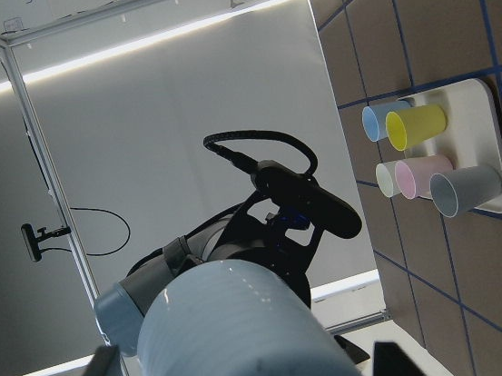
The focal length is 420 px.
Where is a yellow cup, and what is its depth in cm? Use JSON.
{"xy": [412, 125], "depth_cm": 75.7}
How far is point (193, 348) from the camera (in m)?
0.141
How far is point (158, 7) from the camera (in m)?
1.346
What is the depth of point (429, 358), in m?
1.390
